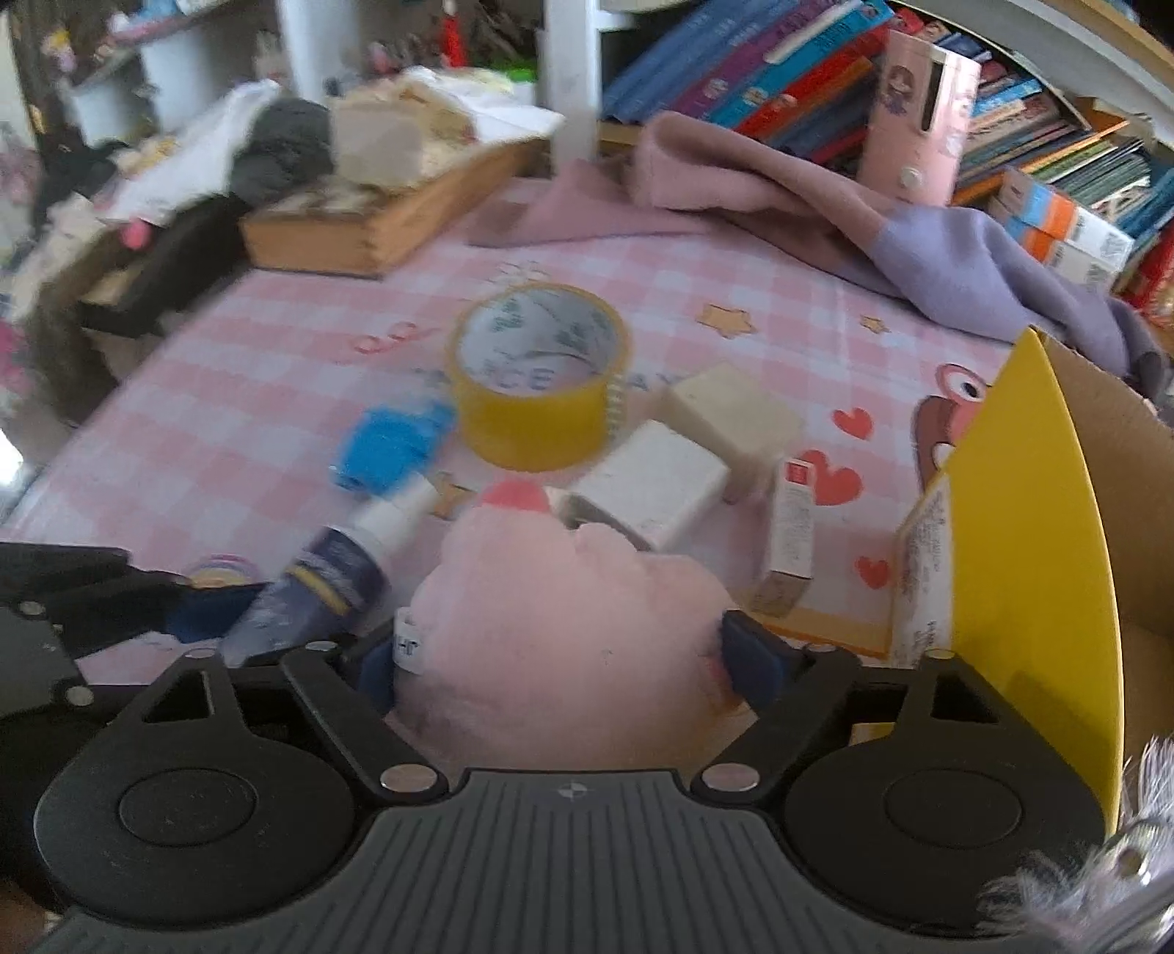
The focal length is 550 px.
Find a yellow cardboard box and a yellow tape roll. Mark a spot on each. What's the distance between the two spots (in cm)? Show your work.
Yellow cardboard box: pixel (1037, 551), depth ≈ 10.7 cm
Yellow tape roll: pixel (536, 356), depth ≈ 29.5 cm
Offset across the image ≈ 17.0 cm
Depth offset = 29.5 − 10.7 = 18.8 cm
Total distance = √(offset across the image² + depth offset²) = √(17.0² + 18.8²) = 25.3 cm
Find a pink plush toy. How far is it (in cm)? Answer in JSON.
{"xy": [569, 650], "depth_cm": 9.6}
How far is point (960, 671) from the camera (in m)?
0.074
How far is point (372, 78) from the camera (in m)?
0.584
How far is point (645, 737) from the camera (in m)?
0.096
